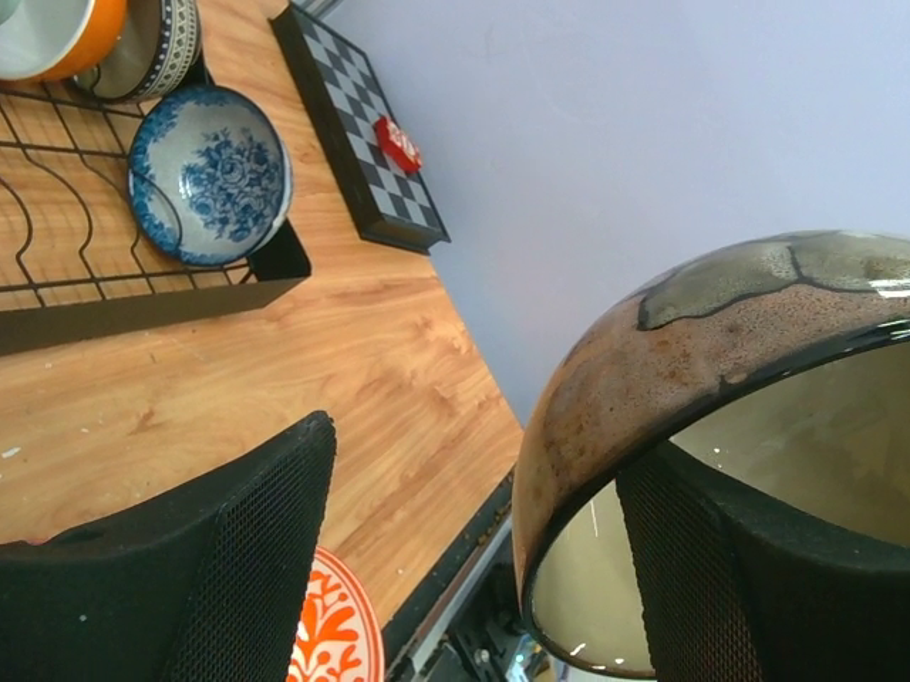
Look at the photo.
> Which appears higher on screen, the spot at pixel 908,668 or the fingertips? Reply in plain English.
The fingertips are higher in the camera image.
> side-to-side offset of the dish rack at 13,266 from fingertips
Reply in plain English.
I'd say 25.9 cm to the left.
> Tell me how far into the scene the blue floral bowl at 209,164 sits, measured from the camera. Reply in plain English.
The depth is 44.7 cm.
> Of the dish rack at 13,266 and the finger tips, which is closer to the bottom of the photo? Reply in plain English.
The finger tips are nearer the bottom of the photo than the dish rack at 13,266.
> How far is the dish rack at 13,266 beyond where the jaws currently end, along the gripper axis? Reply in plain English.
That'd be 16.5 cm.
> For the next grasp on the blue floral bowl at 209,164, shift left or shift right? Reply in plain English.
The answer is left.
